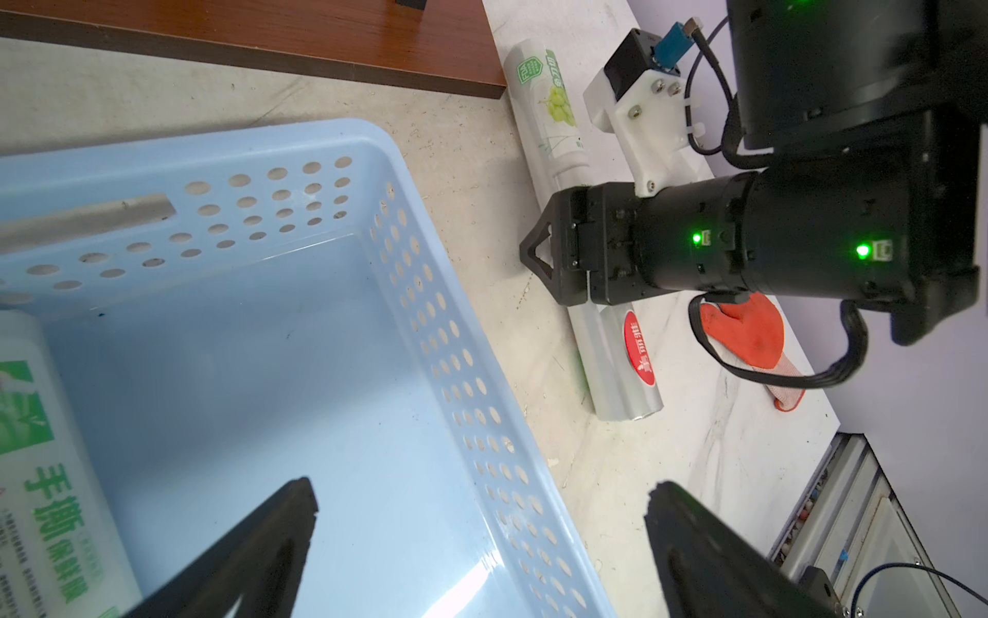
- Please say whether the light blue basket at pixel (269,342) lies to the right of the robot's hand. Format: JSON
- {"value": false}
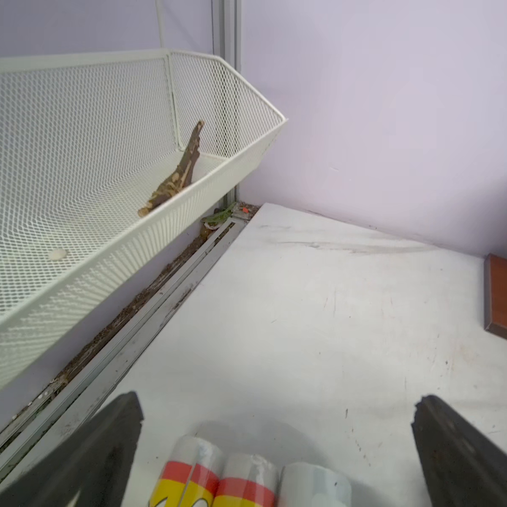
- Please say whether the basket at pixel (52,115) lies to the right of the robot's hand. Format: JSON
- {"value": false}
